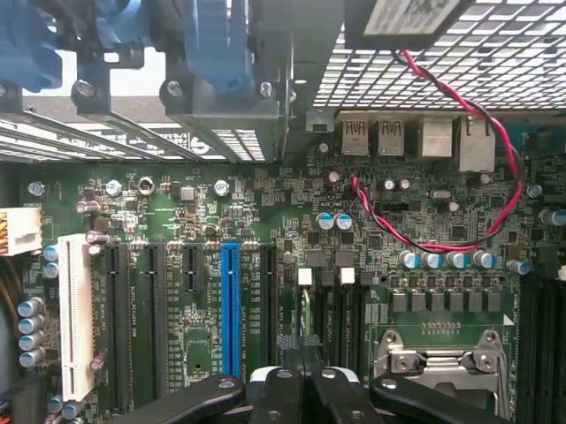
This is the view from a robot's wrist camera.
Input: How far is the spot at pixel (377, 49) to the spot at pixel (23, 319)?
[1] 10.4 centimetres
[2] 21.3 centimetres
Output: [2] 21.3 centimetres
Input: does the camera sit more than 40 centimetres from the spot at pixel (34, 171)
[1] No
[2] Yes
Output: [1] No
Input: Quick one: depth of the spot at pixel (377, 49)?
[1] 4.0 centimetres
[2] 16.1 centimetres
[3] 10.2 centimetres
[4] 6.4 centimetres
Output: [4] 6.4 centimetres
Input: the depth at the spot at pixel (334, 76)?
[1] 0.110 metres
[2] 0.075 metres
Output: [1] 0.110 metres
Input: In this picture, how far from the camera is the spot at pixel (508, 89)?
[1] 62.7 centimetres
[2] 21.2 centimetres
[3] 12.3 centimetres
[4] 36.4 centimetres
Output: [3] 12.3 centimetres
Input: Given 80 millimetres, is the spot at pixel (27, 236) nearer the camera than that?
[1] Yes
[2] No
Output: [2] No
